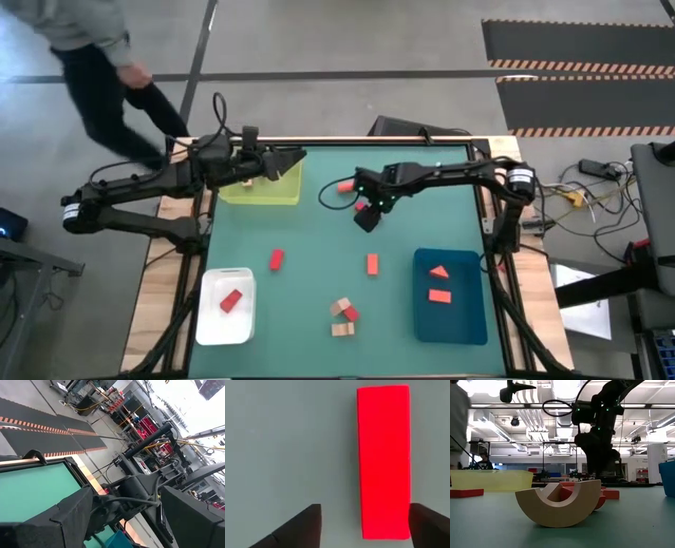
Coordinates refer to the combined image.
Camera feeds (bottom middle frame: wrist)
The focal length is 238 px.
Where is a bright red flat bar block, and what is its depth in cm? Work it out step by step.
Pixel: (384, 462)
Opposite edges: (383, 385), (384, 539)
Size in the image = √((384 − 383)² + (539 − 385)²) = 154 px
True size ≈ 9.3 cm
Distance from the camera = focal length × true size ÷ size in the image = 238 × 9.3 ÷ 154 = 14.4 cm
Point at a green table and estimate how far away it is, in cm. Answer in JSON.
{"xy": [226, 433], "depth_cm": 16.7}
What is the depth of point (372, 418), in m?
0.140
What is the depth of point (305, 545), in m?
0.077
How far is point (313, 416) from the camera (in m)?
0.159
